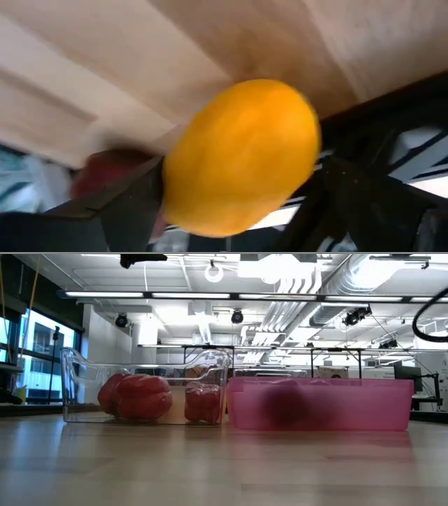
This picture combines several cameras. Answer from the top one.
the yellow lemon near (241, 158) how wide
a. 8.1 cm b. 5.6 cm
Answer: b.
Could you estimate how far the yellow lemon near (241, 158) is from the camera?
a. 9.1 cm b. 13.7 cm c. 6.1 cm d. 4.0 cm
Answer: a.
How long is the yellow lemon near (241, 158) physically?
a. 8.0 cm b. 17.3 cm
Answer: a.
